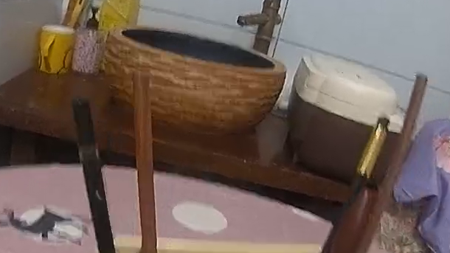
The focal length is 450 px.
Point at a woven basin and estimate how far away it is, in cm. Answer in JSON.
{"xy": [203, 83], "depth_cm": 78.6}
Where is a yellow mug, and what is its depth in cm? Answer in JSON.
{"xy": [56, 40], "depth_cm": 102.0}
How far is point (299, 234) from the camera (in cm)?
58.6
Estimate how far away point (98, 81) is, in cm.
104.6
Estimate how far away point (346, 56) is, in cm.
117.8
